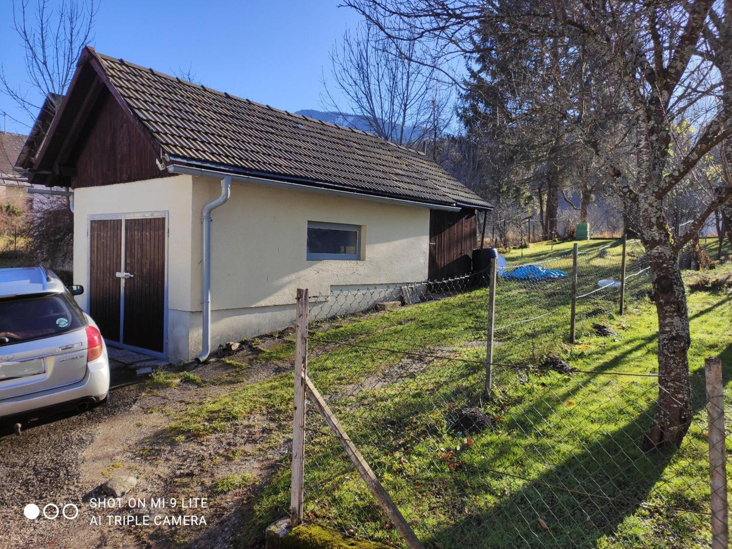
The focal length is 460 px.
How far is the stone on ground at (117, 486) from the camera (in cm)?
378.3
